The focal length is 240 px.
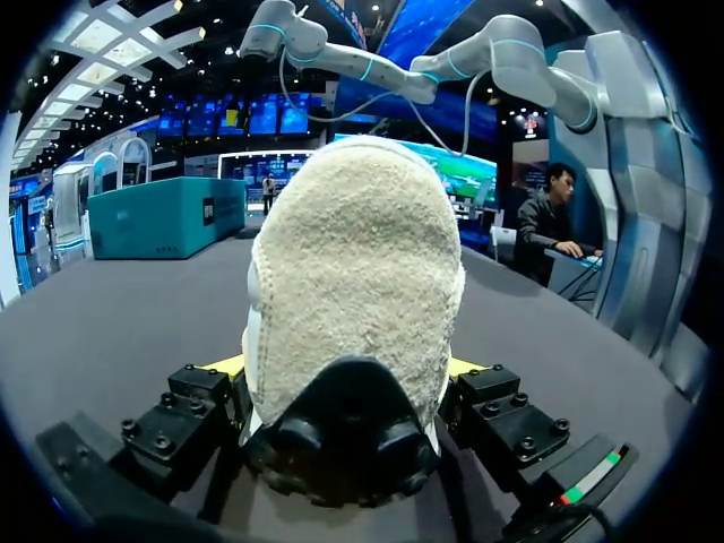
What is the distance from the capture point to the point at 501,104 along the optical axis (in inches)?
119.50

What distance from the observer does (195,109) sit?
358.2 centimetres

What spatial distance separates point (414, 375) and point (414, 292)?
0.03 m

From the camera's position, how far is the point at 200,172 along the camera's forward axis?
14.519 ft

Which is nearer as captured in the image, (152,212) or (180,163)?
(152,212)

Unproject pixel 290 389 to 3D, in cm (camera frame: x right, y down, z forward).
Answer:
(-2.1, 3.8, 6.8)

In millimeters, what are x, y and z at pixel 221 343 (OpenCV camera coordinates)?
(-102, 56, 158)

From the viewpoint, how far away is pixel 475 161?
2273 millimetres

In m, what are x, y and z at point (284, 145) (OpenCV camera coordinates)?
(-1.577, -2.830, 4.709)

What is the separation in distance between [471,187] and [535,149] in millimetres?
2395

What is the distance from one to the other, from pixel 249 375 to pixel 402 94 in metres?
0.80

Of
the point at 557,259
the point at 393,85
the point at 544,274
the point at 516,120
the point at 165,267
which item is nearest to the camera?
the point at 165,267

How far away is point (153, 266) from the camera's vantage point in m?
0.29

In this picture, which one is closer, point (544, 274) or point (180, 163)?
point (544, 274)

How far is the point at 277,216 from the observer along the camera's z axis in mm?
73

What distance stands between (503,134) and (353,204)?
16.819 feet

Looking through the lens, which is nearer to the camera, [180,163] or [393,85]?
[393,85]

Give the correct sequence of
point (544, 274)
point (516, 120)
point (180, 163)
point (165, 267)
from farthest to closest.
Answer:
point (180, 163), point (516, 120), point (544, 274), point (165, 267)

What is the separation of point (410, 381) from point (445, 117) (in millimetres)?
2864

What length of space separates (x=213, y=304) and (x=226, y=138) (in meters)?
5.77

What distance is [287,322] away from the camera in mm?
70

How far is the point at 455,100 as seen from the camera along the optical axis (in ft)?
6.80

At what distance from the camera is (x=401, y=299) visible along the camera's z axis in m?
0.07
